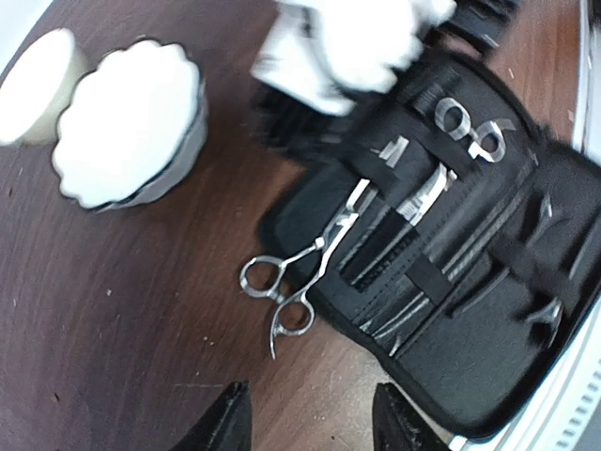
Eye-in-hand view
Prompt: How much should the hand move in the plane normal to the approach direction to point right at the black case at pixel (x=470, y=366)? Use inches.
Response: In the gripper's frame, pointing the fingers straight at the black case at pixel (x=470, y=366) calls for a shift of 4.4 in right and 3.0 in down.

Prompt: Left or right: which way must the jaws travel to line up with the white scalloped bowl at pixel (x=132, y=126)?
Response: For the white scalloped bowl at pixel (x=132, y=126), it's left.

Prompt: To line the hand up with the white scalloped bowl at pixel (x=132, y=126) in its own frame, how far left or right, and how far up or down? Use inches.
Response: The in-plane displacement from the gripper axis to the white scalloped bowl at pixel (x=132, y=126) amounts to 4.9 in left and 3.1 in up.

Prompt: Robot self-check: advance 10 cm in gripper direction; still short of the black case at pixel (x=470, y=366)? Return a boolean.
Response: False

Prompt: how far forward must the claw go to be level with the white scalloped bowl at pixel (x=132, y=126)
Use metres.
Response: Approx. 0.138 m.

